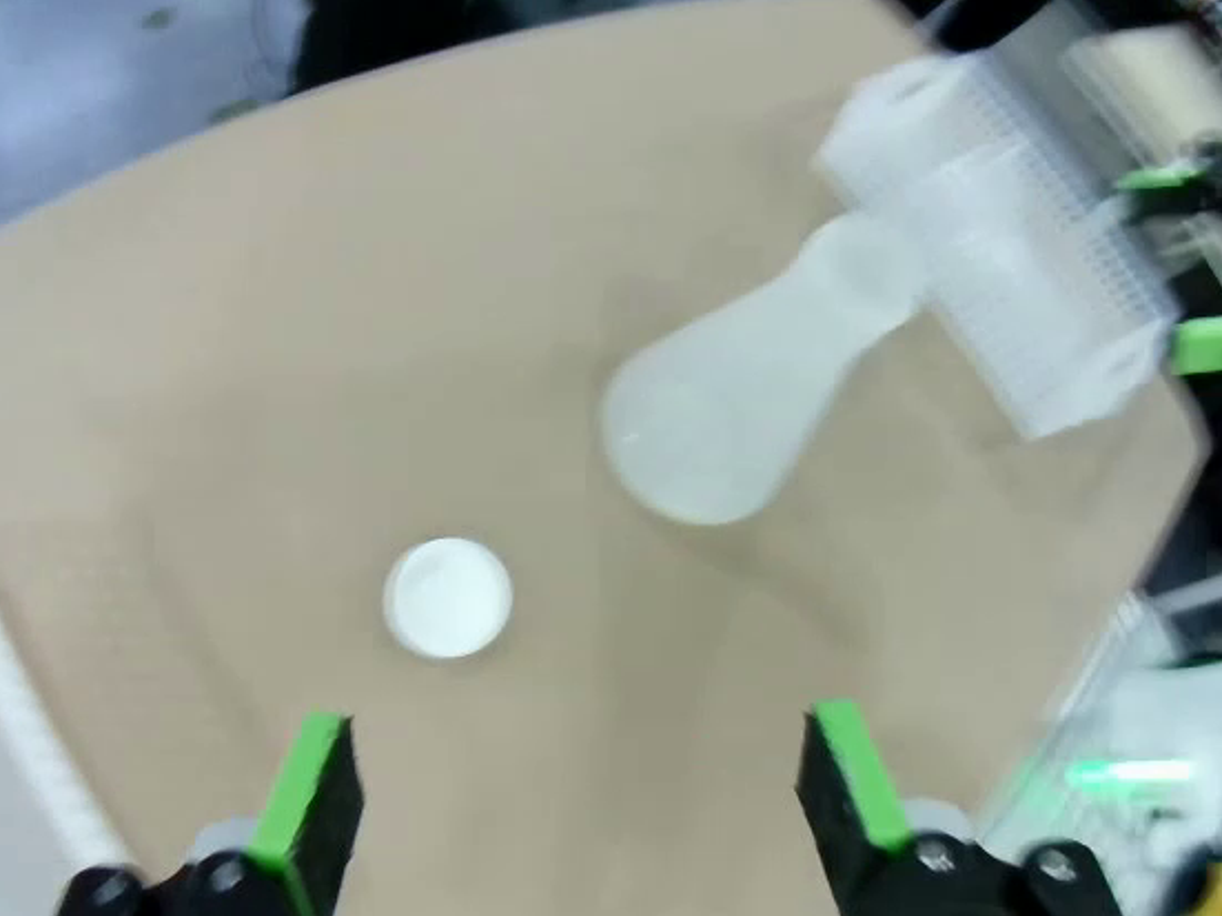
> Set the gripper width for the small white round cap at (x=449, y=597): how wide is it (mm)? Just the number.
58
> I'm wondering how far the small white round cap at (x=449, y=597) is from the translucent white conical flask at (x=730, y=402). (Unit: mm) Just the number.
164
> What is the depth value of the translucent white conical flask at (x=730, y=402) (mm)? Just the number.
387
